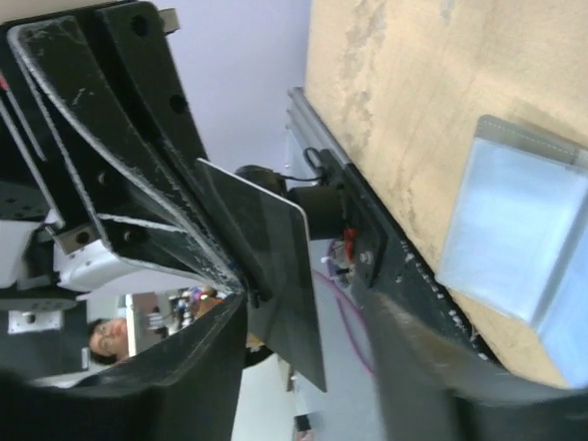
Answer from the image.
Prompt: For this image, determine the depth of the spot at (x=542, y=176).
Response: 0.206 meters

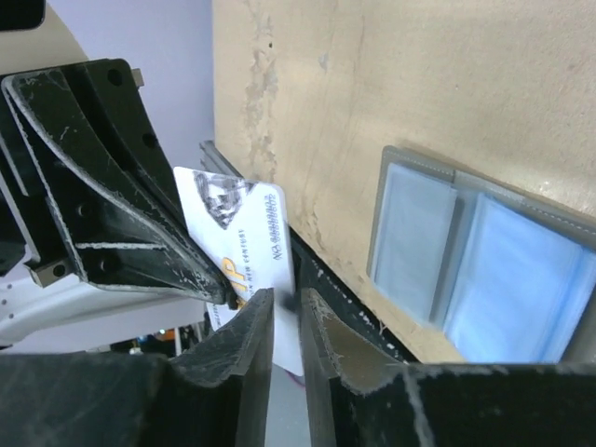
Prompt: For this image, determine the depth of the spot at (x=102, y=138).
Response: 0.185 meters

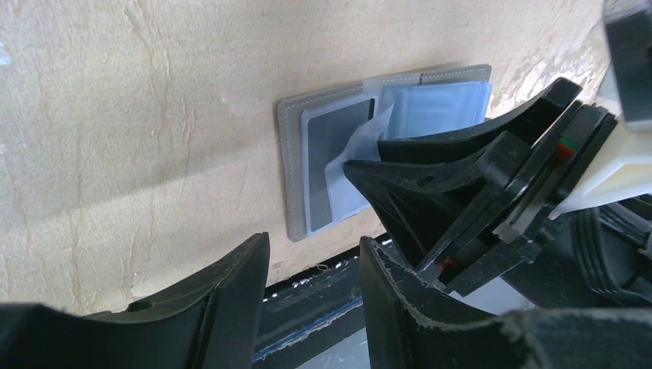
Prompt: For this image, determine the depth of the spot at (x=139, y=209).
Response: 0.164 meters

